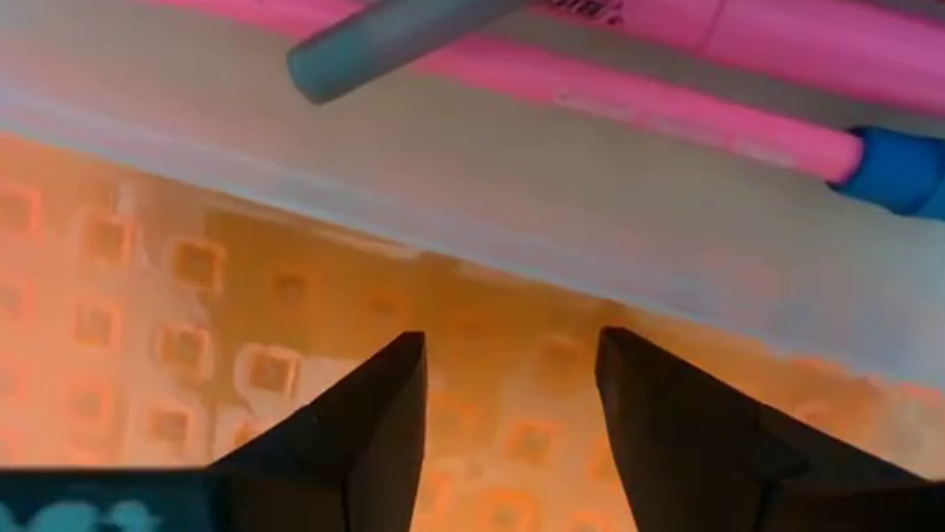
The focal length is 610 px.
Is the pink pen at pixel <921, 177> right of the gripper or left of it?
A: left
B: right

B

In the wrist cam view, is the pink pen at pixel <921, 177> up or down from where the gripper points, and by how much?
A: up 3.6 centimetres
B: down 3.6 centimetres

A

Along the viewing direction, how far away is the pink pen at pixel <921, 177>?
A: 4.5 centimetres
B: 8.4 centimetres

B

